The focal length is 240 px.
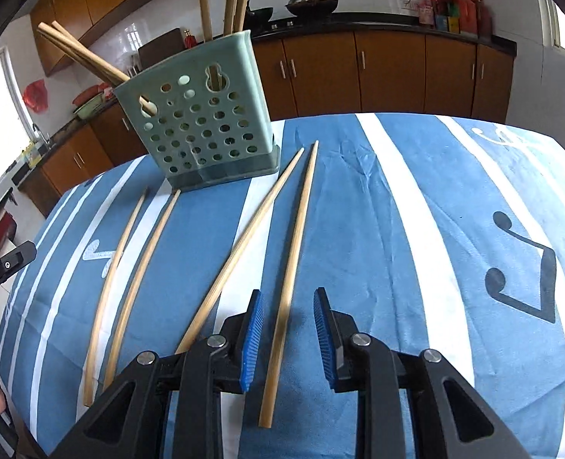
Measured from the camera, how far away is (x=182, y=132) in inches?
7.68

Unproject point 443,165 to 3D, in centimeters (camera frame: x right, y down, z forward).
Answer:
(16.4, -6.7, 19.6)

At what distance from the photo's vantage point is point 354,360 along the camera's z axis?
0.231 feet

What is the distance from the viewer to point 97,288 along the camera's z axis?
182 mm

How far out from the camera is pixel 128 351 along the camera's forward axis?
5.23 inches

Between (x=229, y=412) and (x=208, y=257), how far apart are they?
0.376ft

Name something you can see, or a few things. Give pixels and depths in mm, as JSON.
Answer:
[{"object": "blue-and-white striped tabletop", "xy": [405, 236], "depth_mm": 153}, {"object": "pale green perforated holder", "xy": [205, 114], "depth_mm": 183}]

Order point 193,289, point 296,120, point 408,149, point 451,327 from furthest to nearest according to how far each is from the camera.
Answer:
point 296,120 > point 408,149 > point 193,289 > point 451,327

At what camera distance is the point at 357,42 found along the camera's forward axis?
889 mm

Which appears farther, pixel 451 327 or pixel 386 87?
pixel 386 87

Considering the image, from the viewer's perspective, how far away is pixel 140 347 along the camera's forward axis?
13.4 centimetres

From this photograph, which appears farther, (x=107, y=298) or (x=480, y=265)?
(x=107, y=298)

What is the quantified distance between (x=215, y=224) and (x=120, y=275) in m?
0.111

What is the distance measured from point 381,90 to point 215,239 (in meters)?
1.341

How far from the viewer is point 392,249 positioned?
0.487ft

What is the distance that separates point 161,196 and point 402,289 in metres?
0.266

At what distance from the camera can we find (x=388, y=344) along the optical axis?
10.9 centimetres

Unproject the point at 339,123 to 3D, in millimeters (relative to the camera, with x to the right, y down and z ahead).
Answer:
(75, -141, 285)
